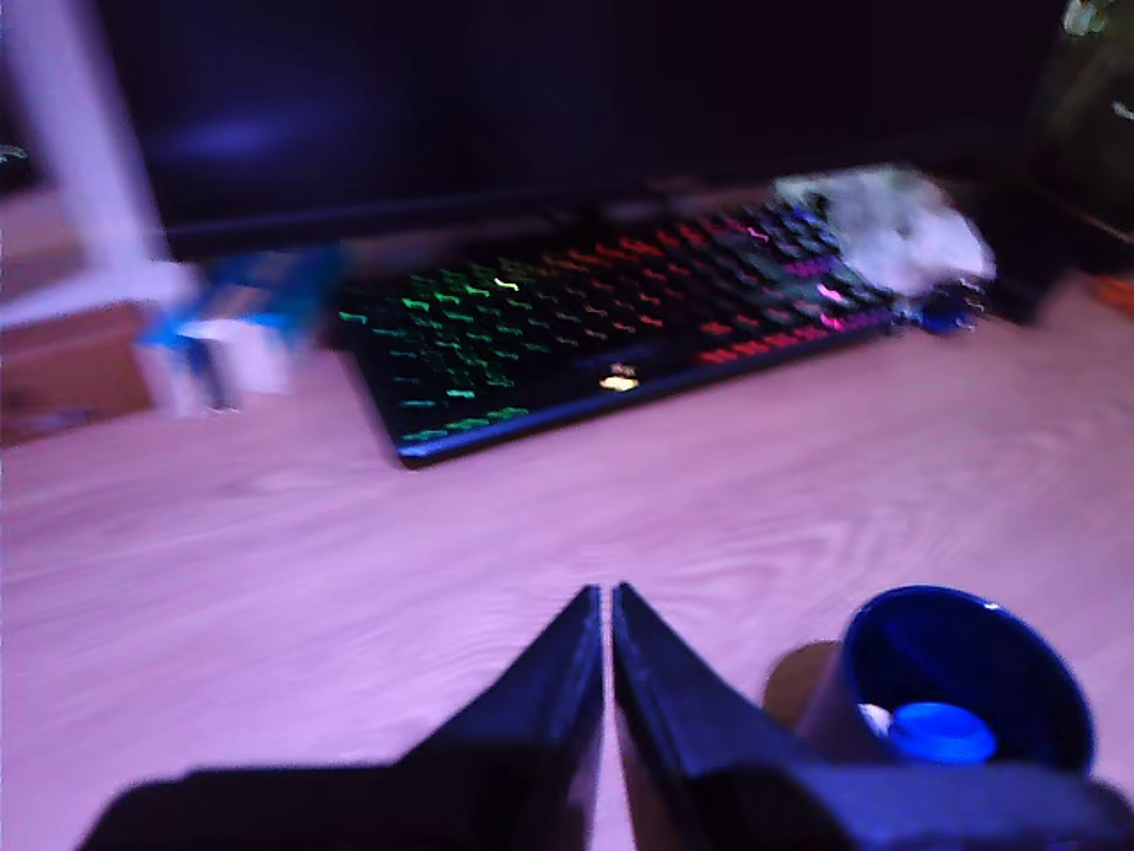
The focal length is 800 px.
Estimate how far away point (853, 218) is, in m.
0.622
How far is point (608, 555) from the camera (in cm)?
41.1
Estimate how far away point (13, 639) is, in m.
0.350
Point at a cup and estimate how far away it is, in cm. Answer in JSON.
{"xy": [934, 672], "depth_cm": 32.1}
